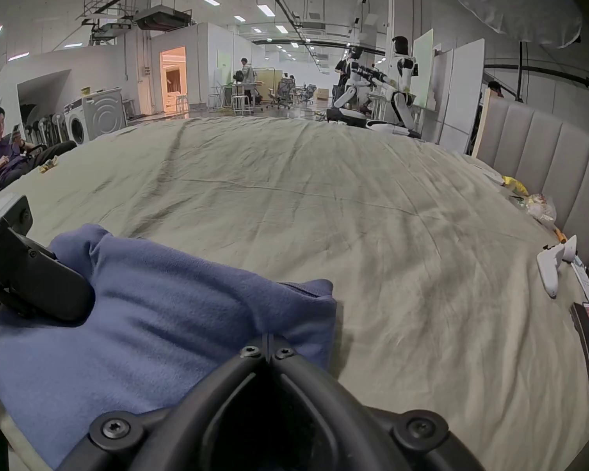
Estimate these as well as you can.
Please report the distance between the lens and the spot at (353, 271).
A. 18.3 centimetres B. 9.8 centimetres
A
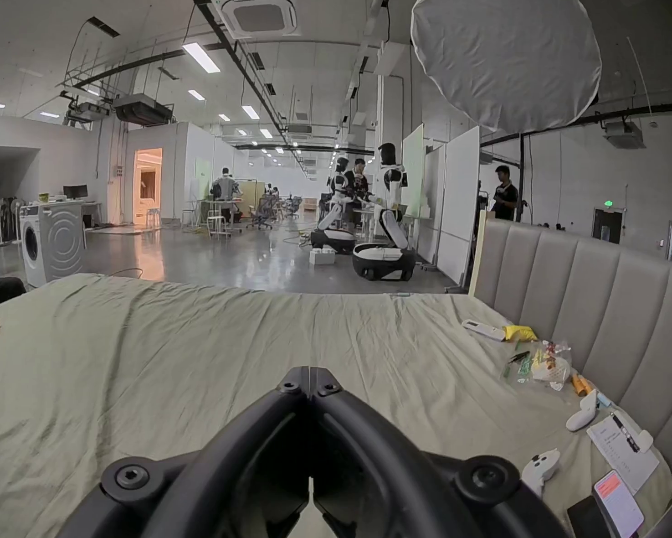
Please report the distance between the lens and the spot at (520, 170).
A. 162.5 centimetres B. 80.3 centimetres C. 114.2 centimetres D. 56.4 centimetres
C
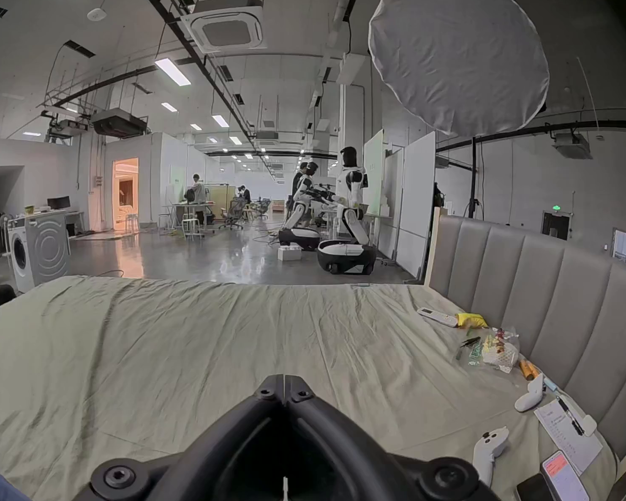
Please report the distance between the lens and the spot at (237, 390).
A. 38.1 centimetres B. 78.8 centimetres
A
